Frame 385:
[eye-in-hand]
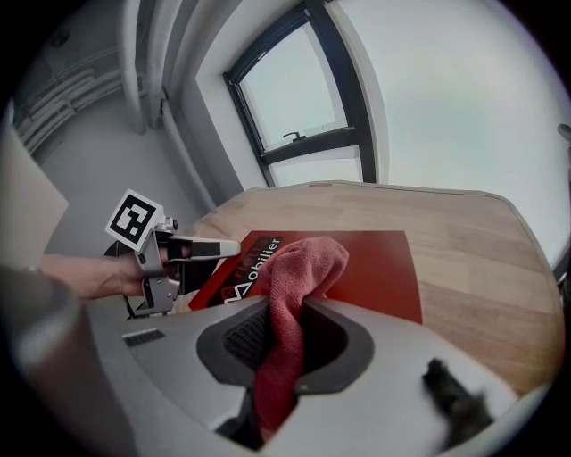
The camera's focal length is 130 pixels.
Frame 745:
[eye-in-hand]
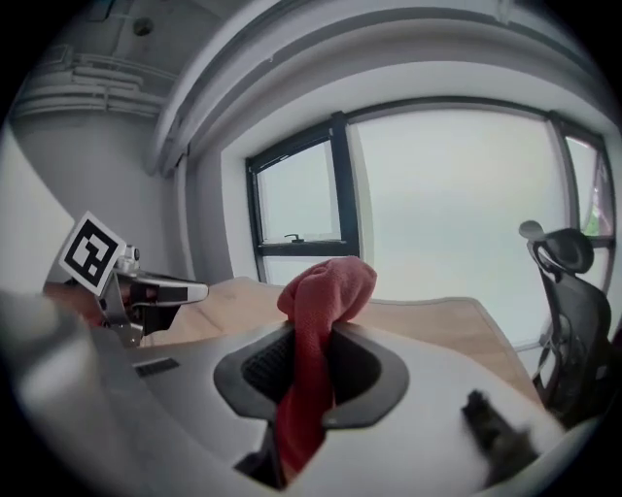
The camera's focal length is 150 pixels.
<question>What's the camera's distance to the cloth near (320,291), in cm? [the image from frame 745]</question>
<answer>9.5 centimeters</answer>
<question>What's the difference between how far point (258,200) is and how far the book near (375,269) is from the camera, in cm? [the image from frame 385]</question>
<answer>55.6 centimeters</answer>
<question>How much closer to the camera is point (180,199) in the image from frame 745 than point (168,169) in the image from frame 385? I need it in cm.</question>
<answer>18.9 centimeters</answer>
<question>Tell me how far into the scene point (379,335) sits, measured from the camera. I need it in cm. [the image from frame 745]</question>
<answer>7.3 centimeters</answer>
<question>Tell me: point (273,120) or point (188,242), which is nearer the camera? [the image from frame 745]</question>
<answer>Point (273,120)</answer>
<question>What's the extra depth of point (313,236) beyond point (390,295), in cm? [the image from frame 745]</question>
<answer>23.2 centimeters</answer>
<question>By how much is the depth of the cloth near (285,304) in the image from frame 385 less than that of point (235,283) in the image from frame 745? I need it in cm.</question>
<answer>83.9 centimeters</answer>
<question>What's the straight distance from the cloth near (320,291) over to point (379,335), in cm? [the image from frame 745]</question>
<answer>4.5 centimeters</answer>
